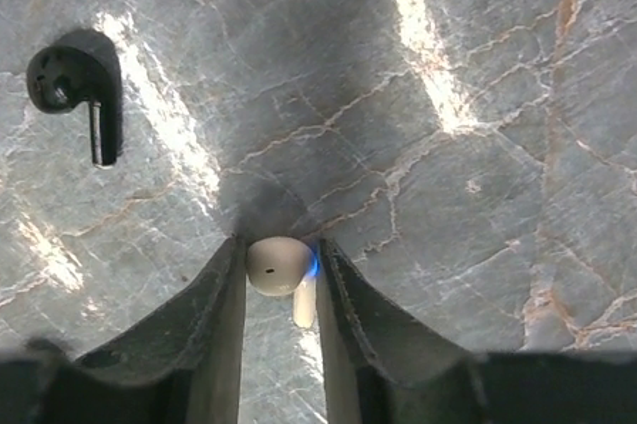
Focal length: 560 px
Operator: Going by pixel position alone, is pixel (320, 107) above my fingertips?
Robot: yes
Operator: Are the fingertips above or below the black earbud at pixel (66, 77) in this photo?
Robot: below
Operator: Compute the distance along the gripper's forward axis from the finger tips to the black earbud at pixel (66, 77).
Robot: 1.4 centimetres
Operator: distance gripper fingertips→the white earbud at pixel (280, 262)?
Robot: 0.3 centimetres
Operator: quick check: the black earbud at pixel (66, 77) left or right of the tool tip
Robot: left
